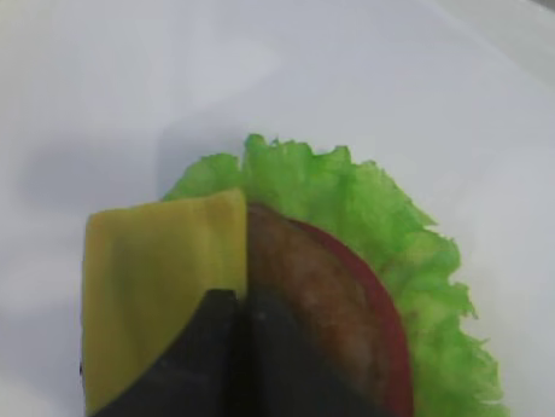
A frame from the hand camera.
What distance is point (x=315, y=11) from the camera at?
7.8 inches
In terms of distance from the camera, does point (x=58, y=320) exceed point (x=461, y=207)? Reply YES or NO.
YES
Need to know the nearer one: point (x=352, y=227) or point (x=322, y=105).
point (x=352, y=227)
